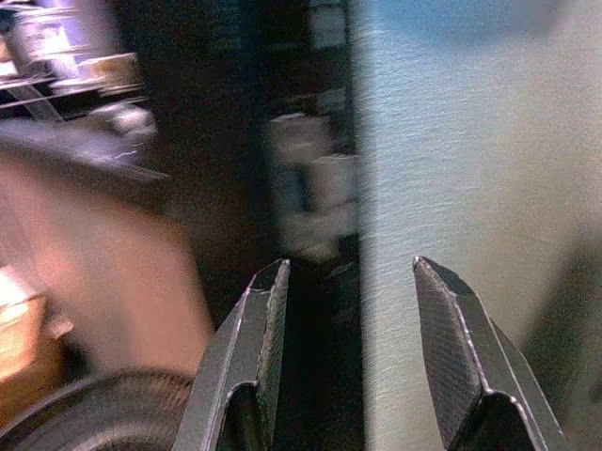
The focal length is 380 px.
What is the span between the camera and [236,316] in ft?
0.27

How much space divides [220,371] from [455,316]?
0.160 feet

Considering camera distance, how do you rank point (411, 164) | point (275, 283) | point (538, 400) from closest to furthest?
point (538, 400), point (275, 283), point (411, 164)

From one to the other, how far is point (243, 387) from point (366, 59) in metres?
0.16

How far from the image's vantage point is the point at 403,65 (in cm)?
19.5

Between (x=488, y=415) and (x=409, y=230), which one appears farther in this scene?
(x=409, y=230)

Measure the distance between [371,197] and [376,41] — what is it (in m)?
0.08

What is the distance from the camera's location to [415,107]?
0.21 meters

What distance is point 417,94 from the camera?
0.21 metres

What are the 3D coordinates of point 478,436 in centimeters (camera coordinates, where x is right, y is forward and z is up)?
(3.3, 7.2, -4.0)

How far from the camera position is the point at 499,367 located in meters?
0.07

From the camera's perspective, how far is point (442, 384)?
0.08 meters

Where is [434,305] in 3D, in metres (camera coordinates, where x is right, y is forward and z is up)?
(0.031, 0.092, -0.019)

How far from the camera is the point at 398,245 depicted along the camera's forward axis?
0.24m

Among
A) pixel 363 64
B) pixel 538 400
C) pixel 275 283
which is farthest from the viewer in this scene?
pixel 363 64

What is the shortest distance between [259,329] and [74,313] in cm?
77.6

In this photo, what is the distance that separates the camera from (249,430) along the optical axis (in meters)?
0.07

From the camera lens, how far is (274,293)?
89 millimetres

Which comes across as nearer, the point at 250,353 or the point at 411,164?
the point at 250,353

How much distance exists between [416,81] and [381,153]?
1.69 inches

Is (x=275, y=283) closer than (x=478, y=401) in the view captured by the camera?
No

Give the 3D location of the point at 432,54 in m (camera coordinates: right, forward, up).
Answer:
(0.069, 0.206, 0.092)
